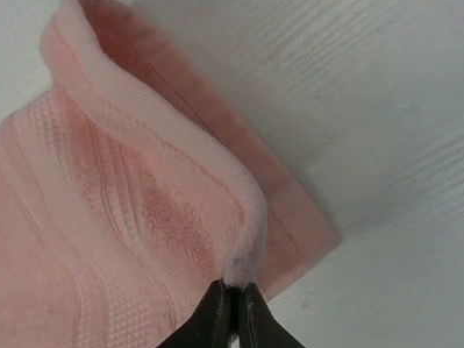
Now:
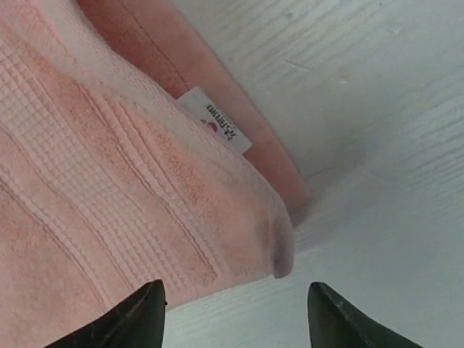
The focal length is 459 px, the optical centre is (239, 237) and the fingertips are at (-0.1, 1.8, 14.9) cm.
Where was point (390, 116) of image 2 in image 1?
[409, 178]
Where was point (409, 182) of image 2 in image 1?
[428, 231]
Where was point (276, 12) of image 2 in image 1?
[307, 95]
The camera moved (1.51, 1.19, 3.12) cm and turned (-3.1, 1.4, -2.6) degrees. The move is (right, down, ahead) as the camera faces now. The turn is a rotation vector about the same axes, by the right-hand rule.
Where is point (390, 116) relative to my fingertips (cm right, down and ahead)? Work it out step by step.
Match in image 1: (409, 178)
Lens distortion: small
Without the rotation = (409, 178) rotated by (3.1, -1.4, 2.6) degrees = (401, 161)
Disparity in y = 161 − 116 = 45 px
Pixels from centre = 161 − 237 = -76 px
Depth = (focal length × move down − pixels from centre × move ahead) / disparity = (459 × 1.19 − (-76) × 3.12) / 45 = (546.21 − (-237.12)) / 45 = 783.33 / 45 = 17.4 cm
Right of the camera = (x − centre x) × depth / focal length = (390 − 239) × 17.4 / 459 = 5.7 cm
Down from the camera = (y − centre y) × depth / focal length = (116 − 237) × 17.4 / 459 = -4.6 cm
Offset = (right, down, depth) − fingertips = (5.7, -4.6, 17.4) − (-0.1, 1.8, 14.9) = (5.8, -6.4, 2.5) cm
Would closing now pinch that exact spot? no
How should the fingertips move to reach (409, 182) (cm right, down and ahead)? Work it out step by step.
Match in image 1: (428, 231)
Lens distortion: small
Without the rotation = (428, 231) rotated by (3.1, -1.4, 2.6) degrees = (416, 215)
Disparity in y = 215 − 182 = 33 px
Pixels from centre = 215 − 237 = -22 px
Depth = (focal length × move down − pixels from centre × move ahead) / disparity = (459 × 1.19 − (-22) × 3.12) / 33 = (546.21 − (-68.64)) / 33 = 614.85 / 33 = 18.6 cm
Right of the camera = (x − centre x) × depth / focal length = (409 − 239) × 18.6 / 459 = 6.9 cm
Down from the camera = (y − centre y) × depth / focal length = (182 − 237) × 18.6 / 459 = -2.2 cm
Offset = (right, down, depth) − fingertips = (6.9, -2.2, 18.6) − (-0.1, 1.8, 14.9) = (7.0, -4.0, 3.7) cm
Would closing now pinch that exact spot? no
